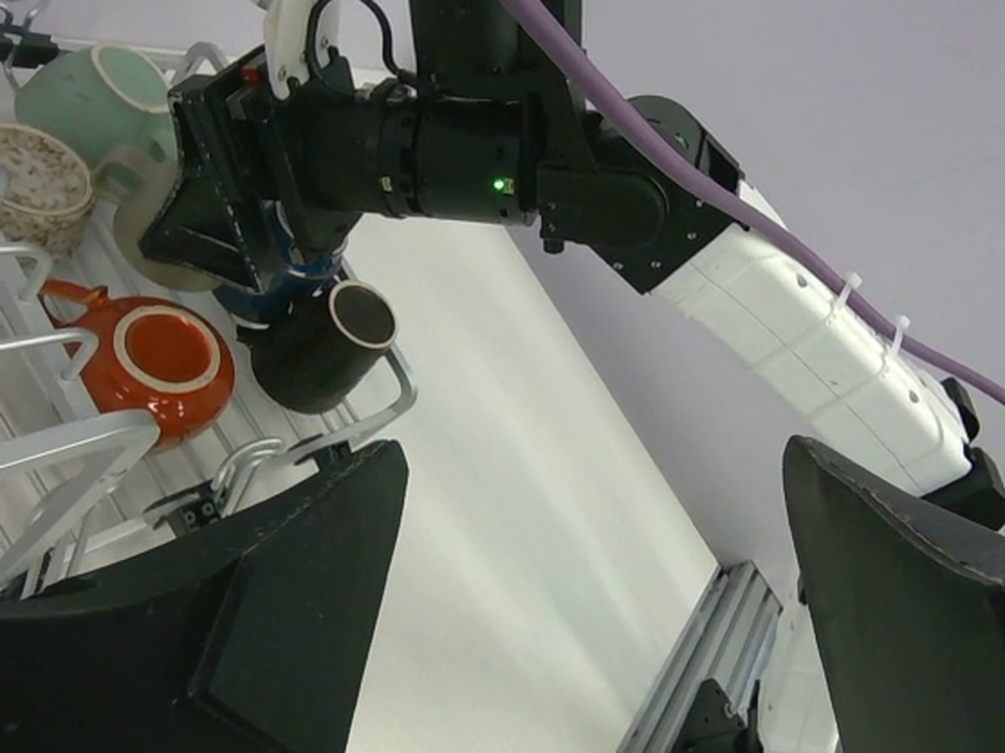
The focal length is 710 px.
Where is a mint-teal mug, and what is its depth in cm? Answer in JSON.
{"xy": [98, 98], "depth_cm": 40.0}
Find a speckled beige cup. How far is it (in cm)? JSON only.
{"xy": [46, 206], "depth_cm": 36.5}
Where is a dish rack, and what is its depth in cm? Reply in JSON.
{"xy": [91, 501], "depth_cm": 23.3}
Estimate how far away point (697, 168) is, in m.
0.30
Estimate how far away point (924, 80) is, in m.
0.67
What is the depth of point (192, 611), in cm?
7.2
